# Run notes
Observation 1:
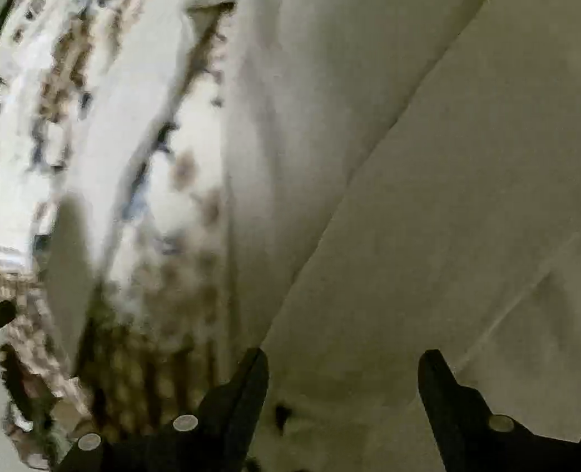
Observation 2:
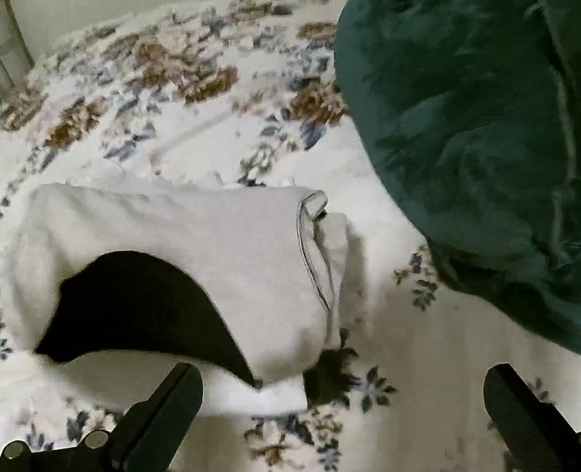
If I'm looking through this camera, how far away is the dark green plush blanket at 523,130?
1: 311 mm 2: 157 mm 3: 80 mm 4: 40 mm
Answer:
1: 311 mm
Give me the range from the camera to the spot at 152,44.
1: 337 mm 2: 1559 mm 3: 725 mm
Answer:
3: 725 mm
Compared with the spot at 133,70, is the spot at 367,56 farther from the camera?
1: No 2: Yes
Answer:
1: No
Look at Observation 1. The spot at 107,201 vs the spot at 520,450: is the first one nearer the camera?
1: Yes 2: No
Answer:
2: No
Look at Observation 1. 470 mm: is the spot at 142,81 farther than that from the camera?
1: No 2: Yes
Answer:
1: No
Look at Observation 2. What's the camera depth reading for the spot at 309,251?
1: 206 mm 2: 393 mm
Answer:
1: 206 mm
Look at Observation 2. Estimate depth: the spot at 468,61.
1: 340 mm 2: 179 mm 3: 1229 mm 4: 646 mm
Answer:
1: 340 mm
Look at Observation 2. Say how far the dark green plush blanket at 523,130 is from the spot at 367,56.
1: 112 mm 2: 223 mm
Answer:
2: 223 mm
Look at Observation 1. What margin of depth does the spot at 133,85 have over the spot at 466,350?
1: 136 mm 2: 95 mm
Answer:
2: 95 mm
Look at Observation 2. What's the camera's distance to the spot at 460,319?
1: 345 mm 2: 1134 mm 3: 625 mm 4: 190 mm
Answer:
1: 345 mm
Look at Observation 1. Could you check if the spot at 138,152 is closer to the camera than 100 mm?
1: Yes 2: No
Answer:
2: No
